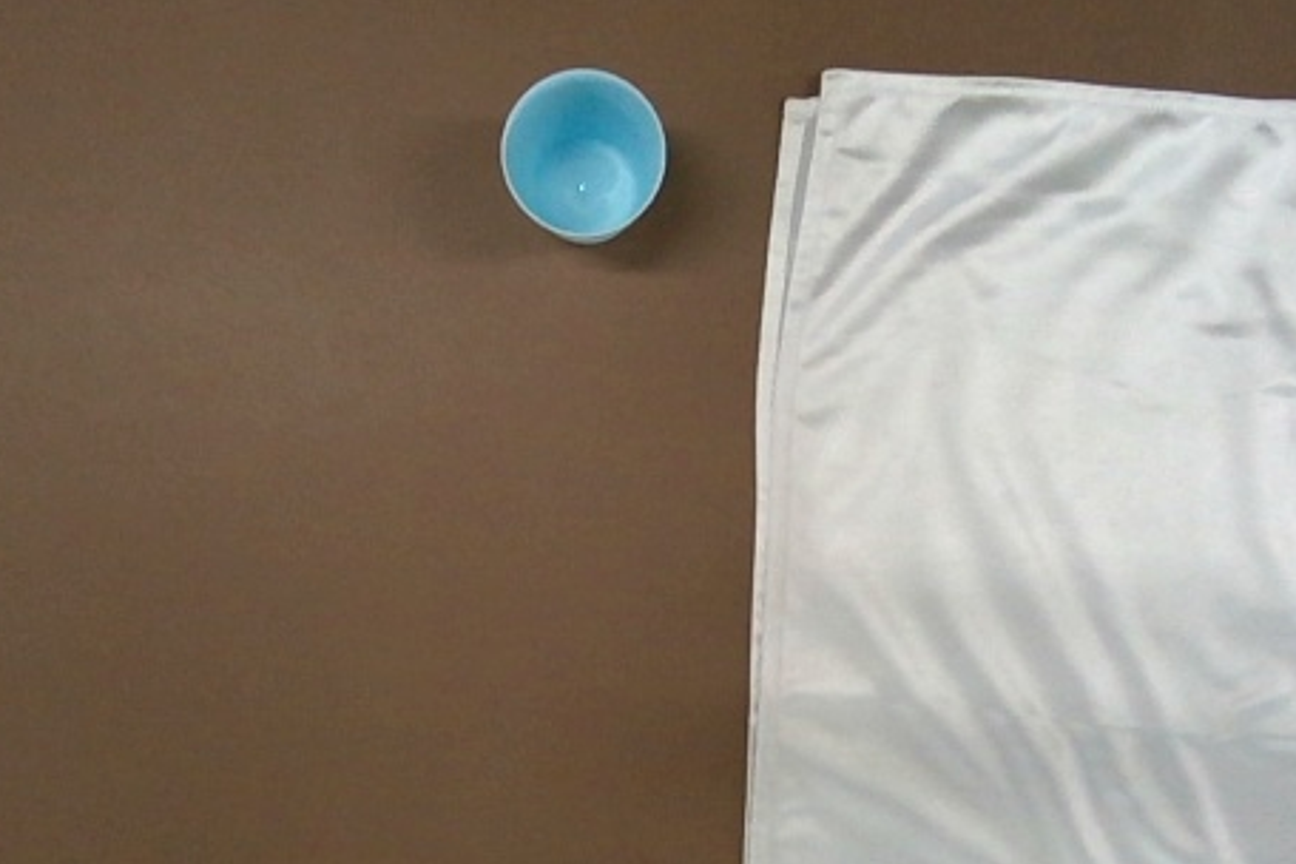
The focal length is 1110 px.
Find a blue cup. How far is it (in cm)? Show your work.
Location: (581, 137)
Edges: (525, 212), (643, 93)
Apparent size = √((643 − 525)² + (212 − 93)²) = 168 px
Physical size ≈ 8.7 cm
Distance = focal length × physical size ÷ apparent size = 1110 × 8.7 ÷ 168 = 57.5 cm
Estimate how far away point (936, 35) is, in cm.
58.6
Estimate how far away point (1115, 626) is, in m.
0.613
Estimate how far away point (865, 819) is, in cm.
62.4
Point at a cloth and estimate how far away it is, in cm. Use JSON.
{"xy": [1129, 544], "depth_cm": 60.9}
